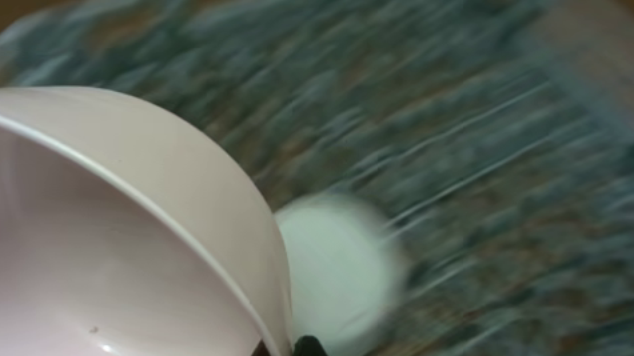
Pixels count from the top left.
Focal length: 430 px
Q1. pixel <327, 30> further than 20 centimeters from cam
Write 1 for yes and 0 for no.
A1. 1

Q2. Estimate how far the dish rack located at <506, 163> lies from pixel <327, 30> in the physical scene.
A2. The distance separating pixel <327, 30> and the dish rack located at <506, 163> is roughly 20.7 centimeters.

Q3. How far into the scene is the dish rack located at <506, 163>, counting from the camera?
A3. Relative to the camera, the dish rack located at <506, 163> sits at a depth of 38.6 centimeters.

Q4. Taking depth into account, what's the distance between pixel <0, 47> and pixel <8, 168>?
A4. Taking depth into account, pixel <0, 47> and pixel <8, 168> are 29.0 centimeters apart.

